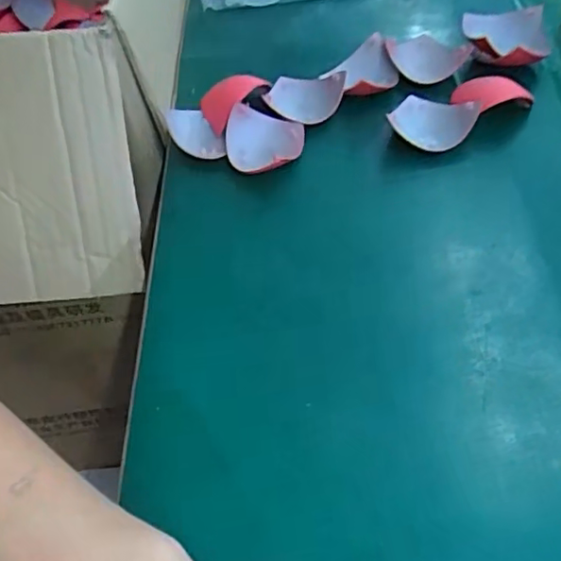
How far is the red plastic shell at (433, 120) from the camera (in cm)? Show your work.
Edge pixels: (386, 115), (474, 125)
Actual size ≈ 6.4 cm
Size in the image = √((474 − 386)² + (125 − 115)²) = 89 px
Focal length ≈ 590 px
Distance = focal length × actual size ÷ size in the image = 590 × 6.4 ÷ 89 = 42.4 cm
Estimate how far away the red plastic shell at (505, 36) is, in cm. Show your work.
Edge pixels: (464, 36), (546, 36)
Actual size ≈ 6.5 cm
Size in the image = 546 − 464 = 82 px
Distance = focal length × actual size ÷ size in the image = 590 × 6.5 ÷ 82 = 46.8 cm
